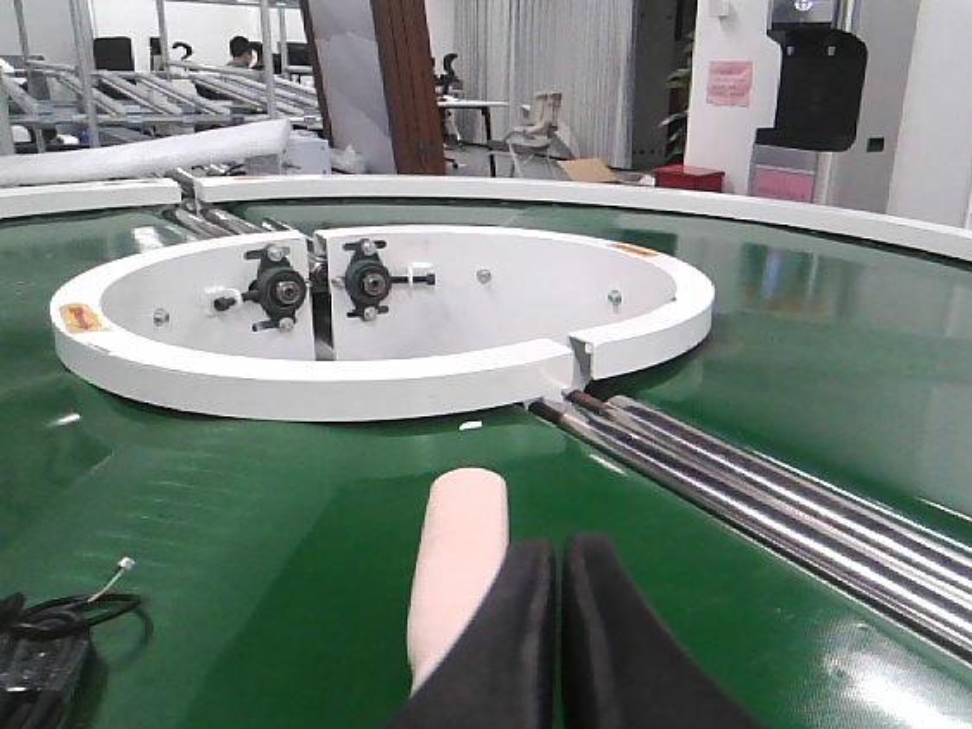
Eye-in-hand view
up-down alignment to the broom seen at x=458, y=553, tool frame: Down: 12 cm
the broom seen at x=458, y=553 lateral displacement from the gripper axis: Left: 4 cm
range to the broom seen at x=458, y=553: 36 cm
